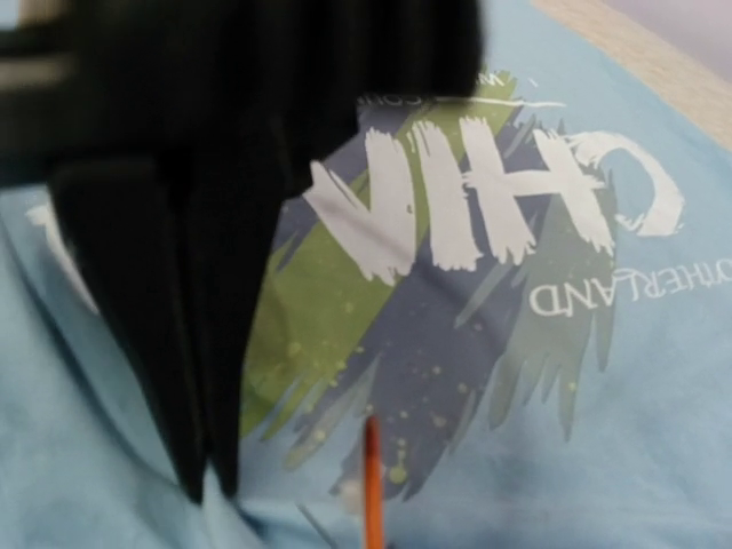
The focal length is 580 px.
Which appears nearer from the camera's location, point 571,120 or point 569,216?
point 569,216

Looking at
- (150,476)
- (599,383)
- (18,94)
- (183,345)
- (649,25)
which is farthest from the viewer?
(649,25)

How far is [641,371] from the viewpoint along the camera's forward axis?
0.196 metres

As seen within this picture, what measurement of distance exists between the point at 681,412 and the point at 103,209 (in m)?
0.188

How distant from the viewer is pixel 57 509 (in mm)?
130

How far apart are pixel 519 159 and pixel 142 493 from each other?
236 millimetres

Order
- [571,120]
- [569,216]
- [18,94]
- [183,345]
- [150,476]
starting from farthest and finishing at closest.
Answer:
[571,120] > [569,216] > [150,476] > [183,345] > [18,94]

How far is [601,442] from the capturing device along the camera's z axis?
17.1 centimetres

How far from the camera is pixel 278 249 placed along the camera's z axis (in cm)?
20.9

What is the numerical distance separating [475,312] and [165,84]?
0.449ft

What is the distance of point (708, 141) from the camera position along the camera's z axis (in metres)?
0.371

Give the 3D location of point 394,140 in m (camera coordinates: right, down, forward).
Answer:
(0.016, -0.066, 0.281)

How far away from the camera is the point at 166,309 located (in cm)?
10.6

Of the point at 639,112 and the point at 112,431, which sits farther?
the point at 639,112

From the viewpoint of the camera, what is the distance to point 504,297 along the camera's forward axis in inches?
8.33

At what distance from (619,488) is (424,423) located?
0.062 meters

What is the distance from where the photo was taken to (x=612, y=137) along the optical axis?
336 millimetres

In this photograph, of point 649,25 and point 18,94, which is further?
point 649,25

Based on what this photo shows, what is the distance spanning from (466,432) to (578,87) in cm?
31.1

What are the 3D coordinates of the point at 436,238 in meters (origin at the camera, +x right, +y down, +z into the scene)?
(0.030, -0.014, 0.229)

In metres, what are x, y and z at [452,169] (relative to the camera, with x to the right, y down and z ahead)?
(0.043, -0.049, 0.271)

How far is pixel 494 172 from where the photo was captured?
0.277 metres

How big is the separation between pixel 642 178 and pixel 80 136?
0.969 feet
